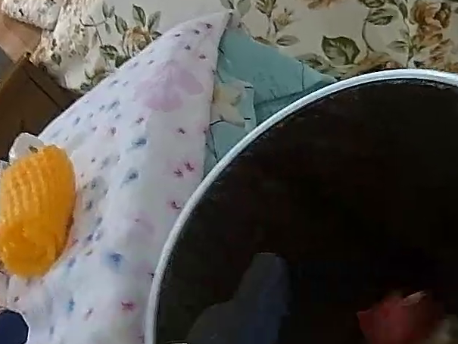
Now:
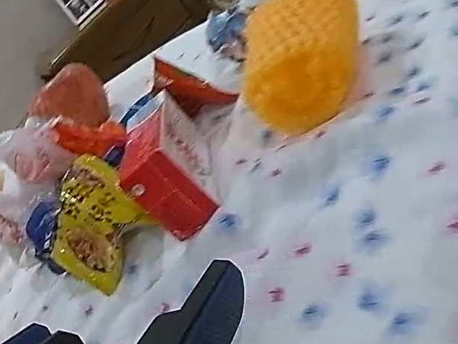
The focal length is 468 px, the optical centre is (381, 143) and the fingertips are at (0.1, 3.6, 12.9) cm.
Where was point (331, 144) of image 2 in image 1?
[46, 290]
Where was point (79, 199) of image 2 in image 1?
out of view
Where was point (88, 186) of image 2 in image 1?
out of view
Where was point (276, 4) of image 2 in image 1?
[8, 174]
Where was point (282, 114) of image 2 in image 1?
[24, 265]
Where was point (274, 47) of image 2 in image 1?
[2, 217]
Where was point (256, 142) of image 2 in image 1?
[25, 280]
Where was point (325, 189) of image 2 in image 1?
[49, 325]
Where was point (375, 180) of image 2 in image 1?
[68, 319]
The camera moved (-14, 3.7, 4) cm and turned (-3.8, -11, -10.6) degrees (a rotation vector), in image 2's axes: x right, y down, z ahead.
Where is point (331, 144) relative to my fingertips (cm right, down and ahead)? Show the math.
In image 1: (46, 290)
Lens distortion: too large to triangulate
Depth ≈ 21.0 cm
Right of the camera = (x − centre x) × depth ÷ focal length = (331 − 381) × 21.0 ÷ 468 = -2.2 cm
Down from the camera = (y − centre y) × depth ÷ focal length = (144 − 143) × 21.0 ÷ 468 = 0.0 cm
Offset = (right, down, depth) − fingertips = (-2.2, 0.0, 21.0) − (0.1, 3.6, 12.9) = (-2.3, -3.6, 8.1) cm
Between the fingers? no
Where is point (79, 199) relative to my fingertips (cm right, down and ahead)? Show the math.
In image 1: out of view, so can't triangulate
Depth ≈ 21.4 cm
Right of the camera ≈ -16.4 cm
Down from the camera ≈ 3.0 cm
Offset = (right, down, depth) − fingertips = (-16.4, 3.0, 21.4) − (0.1, 3.6, 12.9) = (-16.5, -0.6, 8.5) cm
Between the fingers? no
